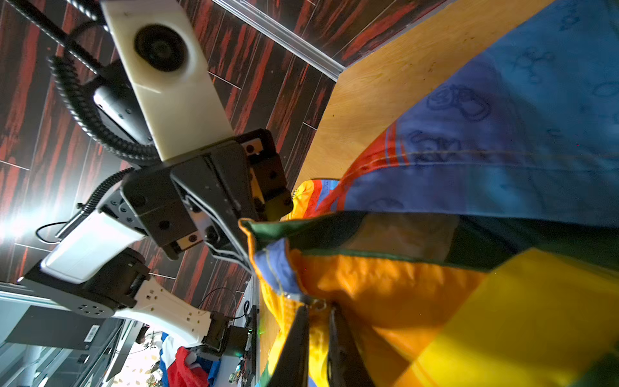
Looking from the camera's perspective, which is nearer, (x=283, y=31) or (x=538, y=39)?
(x=538, y=39)

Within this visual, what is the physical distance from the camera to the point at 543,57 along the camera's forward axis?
4.04 inches

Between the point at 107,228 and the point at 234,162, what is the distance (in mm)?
246

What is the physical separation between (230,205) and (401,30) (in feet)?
1.610

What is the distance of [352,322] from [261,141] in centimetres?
12.9

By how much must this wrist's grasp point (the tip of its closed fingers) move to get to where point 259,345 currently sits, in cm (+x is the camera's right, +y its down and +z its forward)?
(-12.8, 30.2, 43.7)

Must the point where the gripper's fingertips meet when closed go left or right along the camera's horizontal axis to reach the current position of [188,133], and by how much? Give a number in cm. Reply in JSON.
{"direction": "left", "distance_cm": 7.8}

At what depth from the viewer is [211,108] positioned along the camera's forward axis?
13.5cm

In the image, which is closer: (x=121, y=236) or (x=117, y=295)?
(x=121, y=236)

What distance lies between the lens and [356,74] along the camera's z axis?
539mm

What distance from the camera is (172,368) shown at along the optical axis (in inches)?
31.05

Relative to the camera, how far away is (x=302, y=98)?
0.755m

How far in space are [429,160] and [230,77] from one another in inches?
29.28

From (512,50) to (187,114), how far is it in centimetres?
18.0

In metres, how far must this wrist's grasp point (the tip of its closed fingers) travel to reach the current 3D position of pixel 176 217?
0.110

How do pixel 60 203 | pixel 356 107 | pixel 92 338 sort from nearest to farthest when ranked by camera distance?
pixel 356 107 < pixel 60 203 < pixel 92 338

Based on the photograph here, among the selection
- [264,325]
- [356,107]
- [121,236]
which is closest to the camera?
[121,236]

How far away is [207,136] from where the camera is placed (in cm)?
14.2

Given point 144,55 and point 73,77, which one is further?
point 73,77

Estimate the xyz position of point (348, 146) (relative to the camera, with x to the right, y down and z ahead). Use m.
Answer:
(0.075, -0.085, 0.435)

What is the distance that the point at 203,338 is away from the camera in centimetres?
49.6

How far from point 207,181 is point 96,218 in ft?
0.778

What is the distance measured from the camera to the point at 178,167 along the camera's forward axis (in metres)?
0.128

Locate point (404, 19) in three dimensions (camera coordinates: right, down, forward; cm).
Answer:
(17.1, -29.7, 39.8)

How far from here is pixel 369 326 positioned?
3.43 inches

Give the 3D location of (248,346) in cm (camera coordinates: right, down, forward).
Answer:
(-15.7, 36.2, 54.3)

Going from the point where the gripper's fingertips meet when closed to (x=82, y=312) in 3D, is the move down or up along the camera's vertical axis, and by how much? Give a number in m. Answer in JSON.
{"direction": "down", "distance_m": 0.123}
